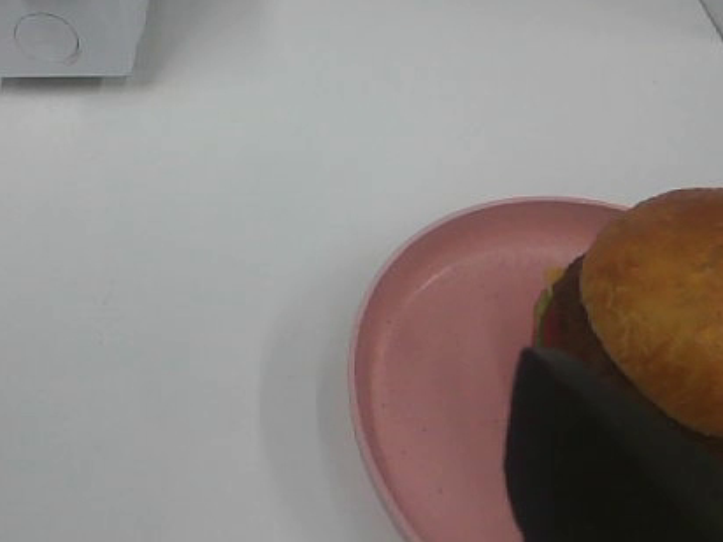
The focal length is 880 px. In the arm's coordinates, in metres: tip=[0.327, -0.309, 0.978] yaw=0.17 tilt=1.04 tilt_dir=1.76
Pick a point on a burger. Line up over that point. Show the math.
Burger: at (694, 330)
Where the gripper would land: below the image
Gap right in the image ≈ 0.138 m
Gap up in the image ≈ 0.094 m
Image right, in the arm's axes = (cos(yaw), sin(yaw)) = (cos(0.17), sin(0.17)) = (0.986, 0.169)
Image up, in the arm's axes = (-sin(yaw), cos(yaw)) = (-0.169, 0.986)
Move = gap right × image right + gap up × image up = 0.138 × (0.986, 0.169) + 0.094 × (-0.169, 0.986) = (0.120, 0.116) m
New position = tip + move = (0.327, -0.309) + (0.120, 0.116) = (0.447, -0.193) m
Distance to move = √(0.120² + 0.116²) = 0.167 m
Lined up already (within 0.02 m)? 0.167 ≥ 0.02, so no
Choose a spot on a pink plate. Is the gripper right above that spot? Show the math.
Pink plate: at (457, 381)
Where the gripper would land: below the image
Gap right in the image ≈ 0.083 m
Gap up in the image ≈ 0.120 m
Image right, in the arm's axes = (cos(yaw), sin(yaw)) = (cos(0.17), sin(0.17)) = (0.986, 0.169)
Image up, in the arm's axes = (-sin(yaw), cos(yaw)) = (-0.169, 0.986)
Move = gap right × image right + gap up × image up = 0.083 × (0.986, 0.169) + 0.120 × (-0.169, 0.986) = (0.062, 0.132) m
New position = tip + move = (0.327, -0.309) + (0.062, 0.132) = (0.389, -0.177) m
Distance to move = √(0.062² + 0.132²) = 0.146 m
Lined up (within 0.02 m)? 0.146 ≥ 0.02, so no
